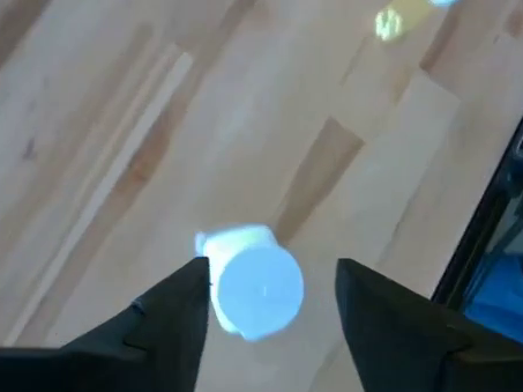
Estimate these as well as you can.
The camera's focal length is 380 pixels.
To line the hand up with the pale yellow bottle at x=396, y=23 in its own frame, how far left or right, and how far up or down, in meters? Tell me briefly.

Move 0.096m right and 0.091m up.

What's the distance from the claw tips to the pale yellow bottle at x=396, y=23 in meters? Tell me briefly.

Around 0.239m, I'd say.

